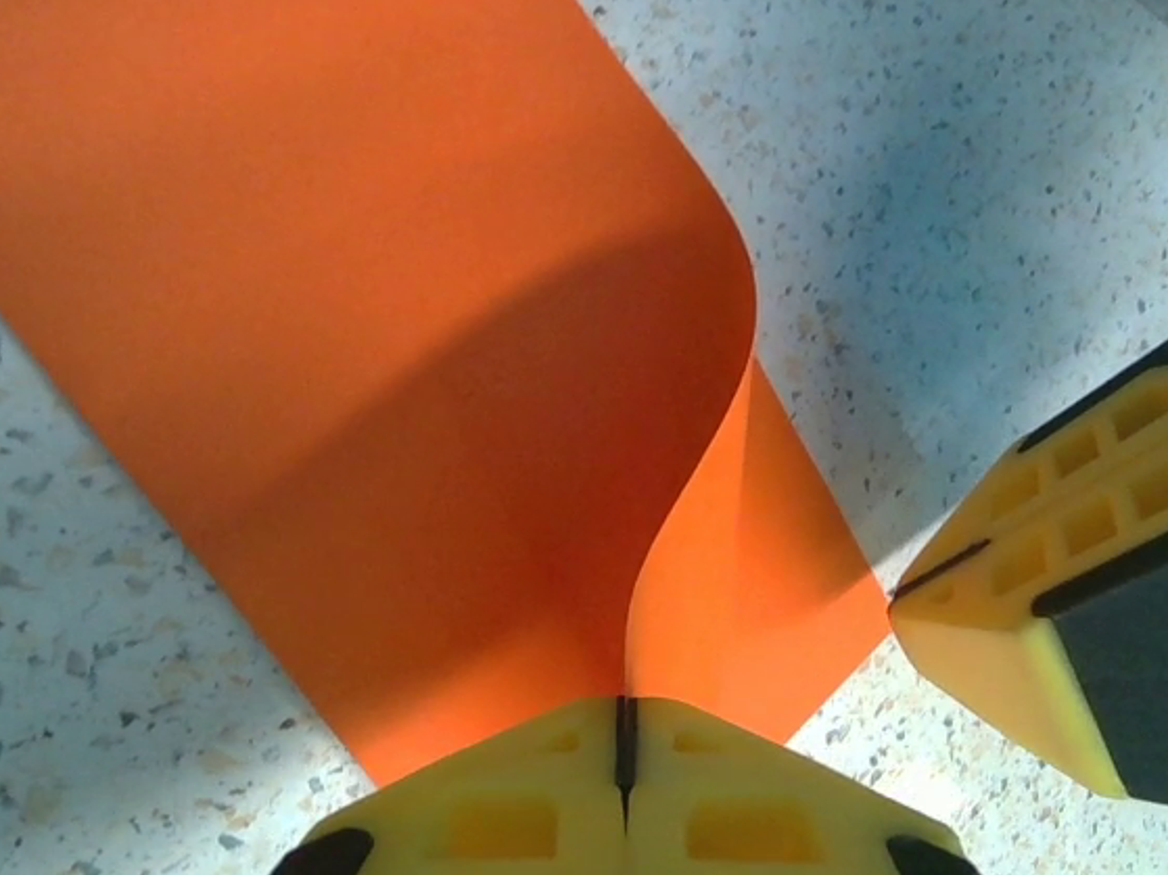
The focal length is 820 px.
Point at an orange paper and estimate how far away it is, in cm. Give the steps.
Location: (345, 228)
Opposite edges: (151, 498), (665, 125)
Size in the image = √((665 − 151)² + (498 − 125)²) = 635 px
Real size ≈ 10.4 cm
Distance from the camera = focal length × real size ÷ size in the image = 820 × 10.4 ÷ 635 = 13.4 cm
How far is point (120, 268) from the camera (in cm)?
10.9
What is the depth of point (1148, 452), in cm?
11.6
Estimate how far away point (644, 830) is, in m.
0.063
